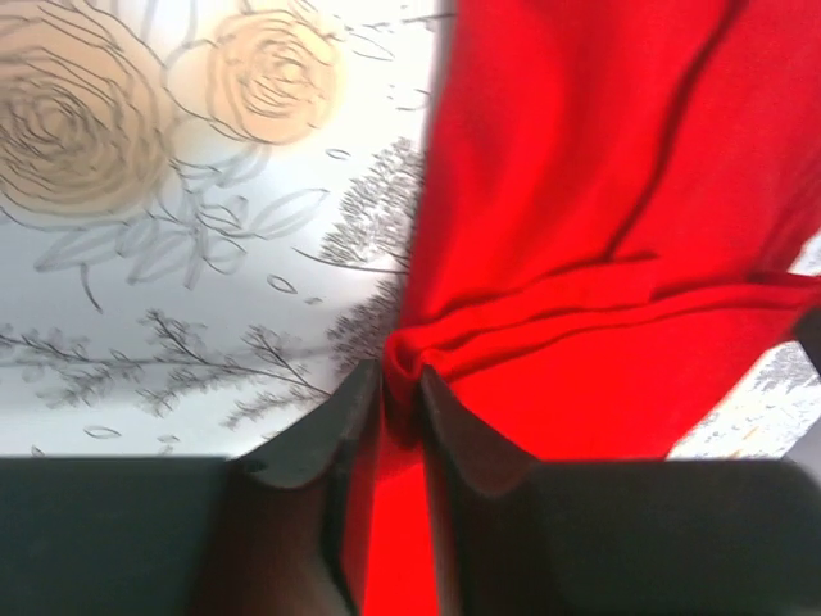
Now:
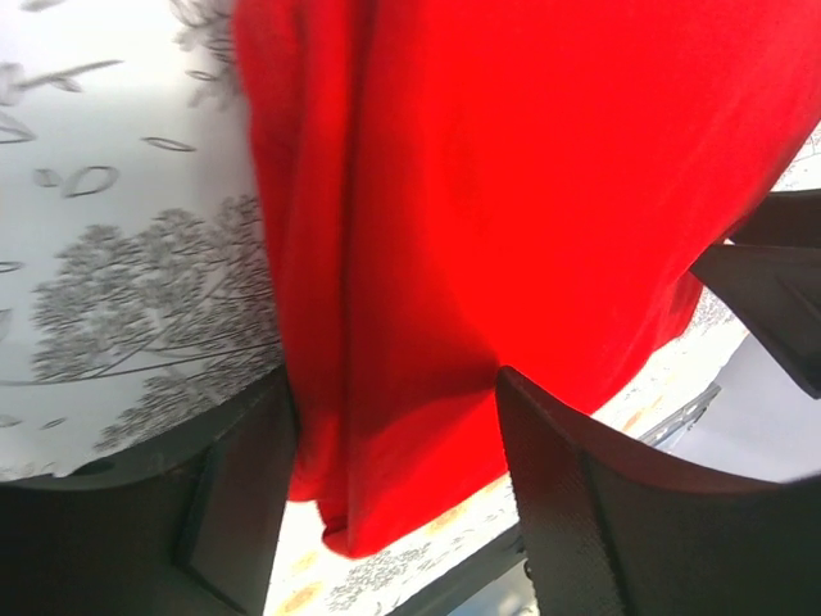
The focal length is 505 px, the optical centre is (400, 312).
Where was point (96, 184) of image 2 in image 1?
[416, 103]
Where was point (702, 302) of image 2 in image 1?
[795, 352]
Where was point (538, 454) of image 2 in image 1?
on the gripper
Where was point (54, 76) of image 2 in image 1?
[425, 18]
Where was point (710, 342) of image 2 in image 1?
[794, 402]
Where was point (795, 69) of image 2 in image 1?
out of view
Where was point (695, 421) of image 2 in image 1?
hidden
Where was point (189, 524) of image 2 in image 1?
on the gripper
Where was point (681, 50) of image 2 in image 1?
out of view
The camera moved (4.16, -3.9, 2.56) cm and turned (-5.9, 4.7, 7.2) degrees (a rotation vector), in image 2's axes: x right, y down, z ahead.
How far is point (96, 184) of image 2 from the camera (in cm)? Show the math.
Same point in image 1: (416, 103)
Lens distortion: small
With the camera's turn undone = (416, 103) rotated by (5.9, -4.7, -7.2) degrees = (343, 41)
Disparity in x = 343 - 96 = 247 px
Pixels from centre = 343 - 400 = -57 px
Depth = (focal length · move right - pixels from centre · move ahead) / disparity = (505 · 4.16 - (-57) · 2.56) / 247 = (2100.8 - (-145.92)) / 247 = 2246.72 / 247 = 9.1 cm
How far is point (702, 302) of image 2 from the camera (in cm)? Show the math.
Same point in image 1: (795, 352)
Lens distortion: small
With the camera's turn undone = (795, 352) rotated by (5.9, -4.7, -7.2) degrees = (732, 255)
Disparity in y = 255 - 302 = -47 px
Pixels from centre = 255 - 312 = -57 px
Depth = (focal length · move down - pixels from centre · move ahead) / disparity = (505 · (-3.9) - (-57) · 2.56) / (-47) = (-1969.5 - (-145.92)) / (-47) = -1823.58 / (-47) = 38.8 cm
